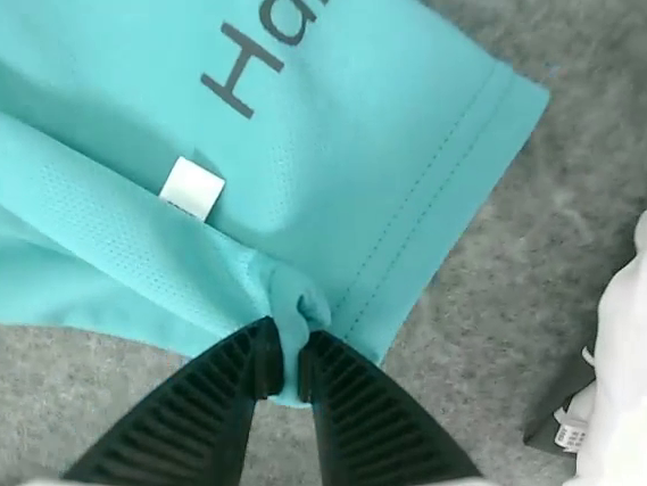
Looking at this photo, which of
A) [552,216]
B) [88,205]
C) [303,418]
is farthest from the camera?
[303,418]

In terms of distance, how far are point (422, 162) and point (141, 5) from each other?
91mm

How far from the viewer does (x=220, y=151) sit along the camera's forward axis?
0.507 ft

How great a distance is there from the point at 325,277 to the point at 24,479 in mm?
207

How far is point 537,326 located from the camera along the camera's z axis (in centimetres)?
20.1

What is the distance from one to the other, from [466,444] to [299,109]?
0.169m

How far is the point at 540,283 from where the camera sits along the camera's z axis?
192 millimetres

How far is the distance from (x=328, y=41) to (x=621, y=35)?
8.6cm

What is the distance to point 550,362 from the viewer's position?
209mm

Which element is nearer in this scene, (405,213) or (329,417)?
(329,417)

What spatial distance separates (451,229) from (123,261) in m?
0.095

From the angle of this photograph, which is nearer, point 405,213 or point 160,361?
point 405,213

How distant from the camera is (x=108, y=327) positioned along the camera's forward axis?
0.557 feet

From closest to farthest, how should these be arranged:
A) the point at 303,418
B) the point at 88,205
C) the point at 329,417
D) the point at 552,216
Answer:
the point at 329,417
the point at 88,205
the point at 552,216
the point at 303,418

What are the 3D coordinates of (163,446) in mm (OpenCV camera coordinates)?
(-27, 35, 87)

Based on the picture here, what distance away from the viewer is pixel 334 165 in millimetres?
152

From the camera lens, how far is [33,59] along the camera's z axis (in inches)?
5.94

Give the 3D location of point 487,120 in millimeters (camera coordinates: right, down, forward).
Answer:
(46, -34, 147)

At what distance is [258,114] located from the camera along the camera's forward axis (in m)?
0.149

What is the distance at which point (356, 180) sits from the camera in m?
0.154

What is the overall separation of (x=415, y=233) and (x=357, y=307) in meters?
0.029

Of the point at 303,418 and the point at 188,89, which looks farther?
the point at 303,418

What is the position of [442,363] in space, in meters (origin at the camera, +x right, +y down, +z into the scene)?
(0.048, 0.049, 0.211)
